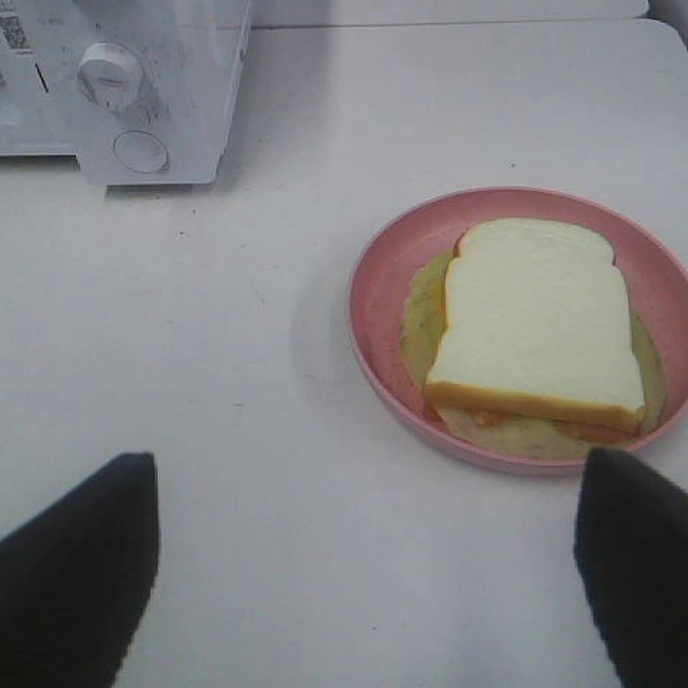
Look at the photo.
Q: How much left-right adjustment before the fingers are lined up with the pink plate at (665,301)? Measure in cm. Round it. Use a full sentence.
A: The side-to-side move that centers the gripper on the pink plate at (665,301) is 19 cm to the right.
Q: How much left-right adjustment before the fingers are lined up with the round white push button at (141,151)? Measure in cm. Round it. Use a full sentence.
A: The side-to-side move that centers the gripper on the round white push button at (141,151) is 15 cm to the left.
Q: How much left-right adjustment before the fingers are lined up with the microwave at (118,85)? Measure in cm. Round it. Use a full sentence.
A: The side-to-side move that centers the gripper on the microwave at (118,85) is 15 cm to the left.
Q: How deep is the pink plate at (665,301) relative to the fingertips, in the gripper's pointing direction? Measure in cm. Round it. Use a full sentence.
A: The forward distance from the fingertips along the tool axis to the pink plate at (665,301) is 30 cm.
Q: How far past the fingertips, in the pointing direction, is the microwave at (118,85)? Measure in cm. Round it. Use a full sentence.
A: Depth-wise, along the approach, the microwave at (118,85) lies in front of the fingers by 37 cm.
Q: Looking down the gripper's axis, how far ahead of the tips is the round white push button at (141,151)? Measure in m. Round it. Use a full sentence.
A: Only counting the approach direction, the round white push button at (141,151) is forward of the fingertip plane by 0.41 m.
